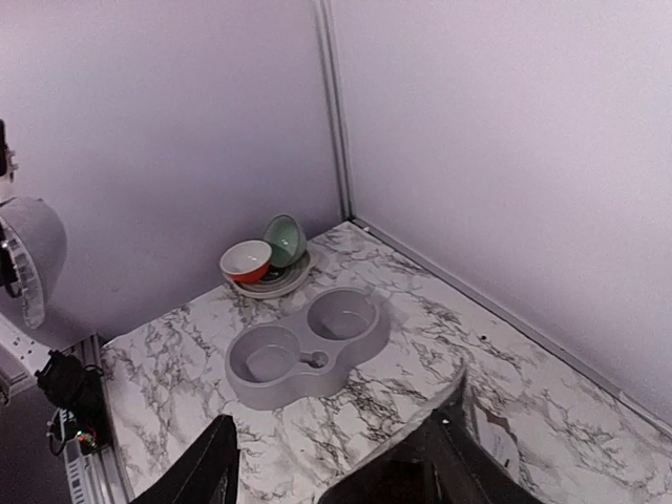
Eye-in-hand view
Q: Range to the point at (413, 374)?
A: 22.4in
Q: Range to the point at (78, 225)?
A: 24.6in
Q: Range to the point at (394, 234)?
A: 35.0in
Q: Range to the point at (441, 176)?
A: 26.5in
Q: Range to the point at (85, 105)?
A: 21.3in
Q: Range to the point at (173, 302)?
A: 32.7in
